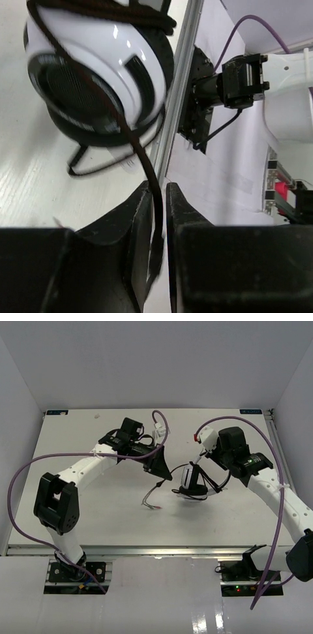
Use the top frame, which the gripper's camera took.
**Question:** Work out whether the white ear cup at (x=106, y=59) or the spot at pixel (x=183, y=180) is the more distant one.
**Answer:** spot at pixel (x=183, y=180)

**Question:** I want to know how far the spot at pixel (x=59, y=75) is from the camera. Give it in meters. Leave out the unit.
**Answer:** 0.157

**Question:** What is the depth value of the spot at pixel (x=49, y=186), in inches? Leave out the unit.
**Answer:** 11.8

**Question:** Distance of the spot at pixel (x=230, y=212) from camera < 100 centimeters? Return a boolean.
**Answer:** True

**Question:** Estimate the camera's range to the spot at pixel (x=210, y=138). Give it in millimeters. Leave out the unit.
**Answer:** 578

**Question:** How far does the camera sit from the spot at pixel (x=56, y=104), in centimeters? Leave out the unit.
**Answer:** 18.2

